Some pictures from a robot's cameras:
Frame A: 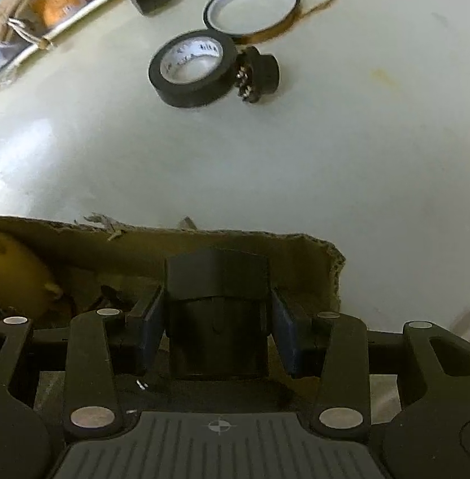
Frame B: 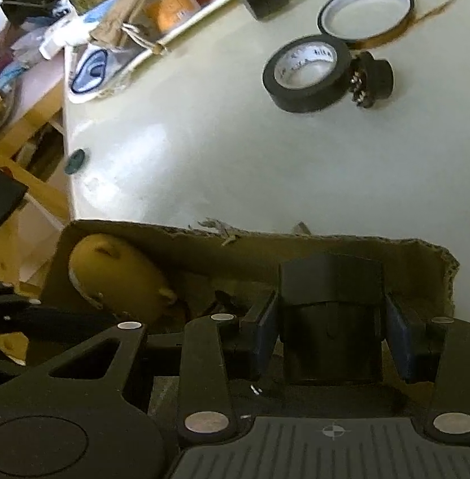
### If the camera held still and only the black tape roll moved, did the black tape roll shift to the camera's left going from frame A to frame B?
No.

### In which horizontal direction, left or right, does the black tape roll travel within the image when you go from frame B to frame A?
Left.

